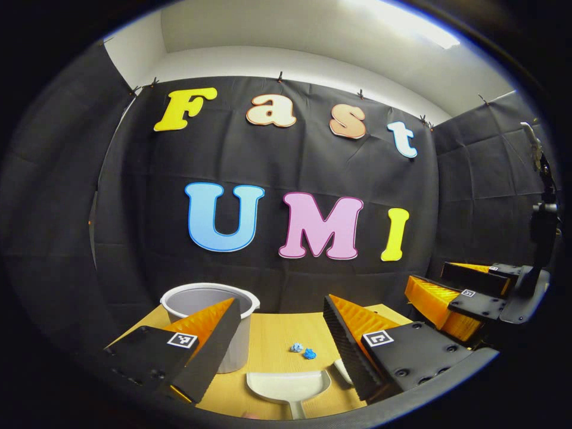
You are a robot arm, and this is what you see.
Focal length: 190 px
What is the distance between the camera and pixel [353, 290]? Maybe 673mm.
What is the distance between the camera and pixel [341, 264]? Maybe 667mm.
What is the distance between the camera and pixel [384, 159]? Maybe 682mm.
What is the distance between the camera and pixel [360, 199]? Maybe 671mm.
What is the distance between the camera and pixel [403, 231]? Maybe 697mm.
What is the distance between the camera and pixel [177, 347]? Maybe 51mm.
